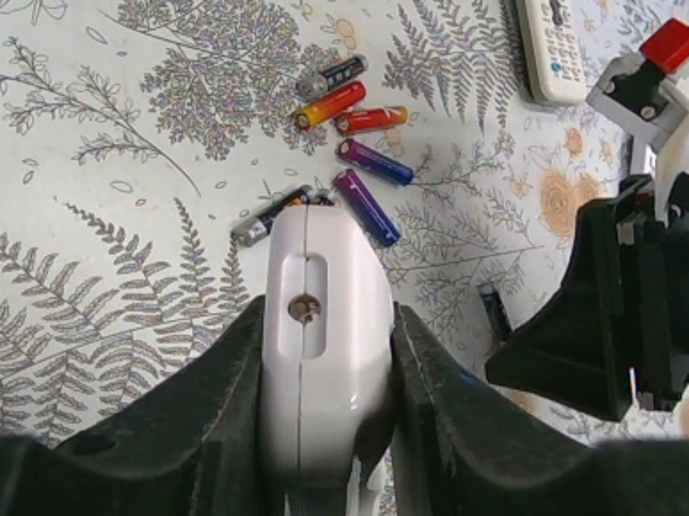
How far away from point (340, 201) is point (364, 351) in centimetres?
23.2

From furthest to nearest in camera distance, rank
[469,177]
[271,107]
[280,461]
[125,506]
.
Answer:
[469,177] > [271,107] > [280,461] > [125,506]

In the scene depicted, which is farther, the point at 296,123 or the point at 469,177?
the point at 469,177

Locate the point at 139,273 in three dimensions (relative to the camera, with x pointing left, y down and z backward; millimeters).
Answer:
(77, 6, -263)

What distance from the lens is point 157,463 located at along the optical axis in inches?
2.63

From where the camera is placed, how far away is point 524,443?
0.077m

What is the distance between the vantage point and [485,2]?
43.9cm

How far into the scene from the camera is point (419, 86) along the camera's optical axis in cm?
38.5

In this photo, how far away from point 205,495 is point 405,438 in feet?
0.133

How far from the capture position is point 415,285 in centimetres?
36.0

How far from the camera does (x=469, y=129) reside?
410 millimetres

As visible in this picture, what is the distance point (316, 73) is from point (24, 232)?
152 mm

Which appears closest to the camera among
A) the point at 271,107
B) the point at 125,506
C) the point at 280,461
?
the point at 125,506

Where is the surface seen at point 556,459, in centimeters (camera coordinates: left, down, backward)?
(-2.1, 2.0, -7.0)

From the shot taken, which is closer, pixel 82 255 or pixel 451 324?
pixel 82 255

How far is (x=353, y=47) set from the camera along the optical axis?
1.167 ft

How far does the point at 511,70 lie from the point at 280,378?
39.0 centimetres

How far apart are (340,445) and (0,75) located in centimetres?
20.2

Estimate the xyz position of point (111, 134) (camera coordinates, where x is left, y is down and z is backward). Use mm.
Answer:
(88, -47, -263)

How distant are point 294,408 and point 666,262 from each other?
9.31 inches

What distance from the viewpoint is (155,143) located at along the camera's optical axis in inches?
10.80

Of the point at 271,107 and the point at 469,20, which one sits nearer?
the point at 271,107

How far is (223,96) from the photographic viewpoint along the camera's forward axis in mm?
298
